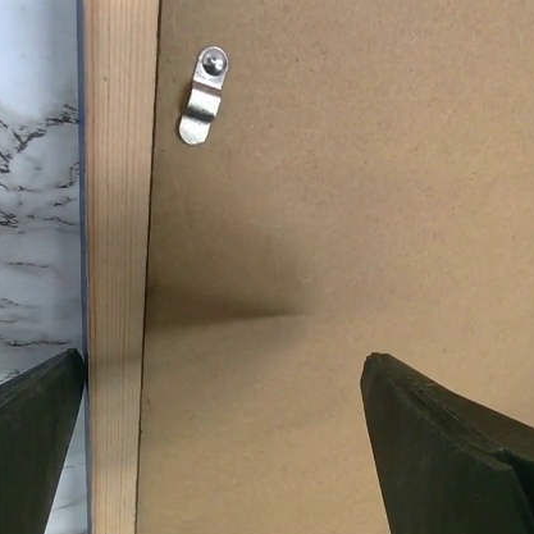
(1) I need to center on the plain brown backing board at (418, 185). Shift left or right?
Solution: right
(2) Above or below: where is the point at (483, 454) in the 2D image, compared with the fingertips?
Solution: Below
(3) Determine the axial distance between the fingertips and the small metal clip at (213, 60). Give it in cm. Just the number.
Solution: 4.5
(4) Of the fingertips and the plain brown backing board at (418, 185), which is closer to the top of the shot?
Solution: The plain brown backing board at (418, 185)
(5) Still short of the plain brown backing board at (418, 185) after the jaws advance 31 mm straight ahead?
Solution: Yes
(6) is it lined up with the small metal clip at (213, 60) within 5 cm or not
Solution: No
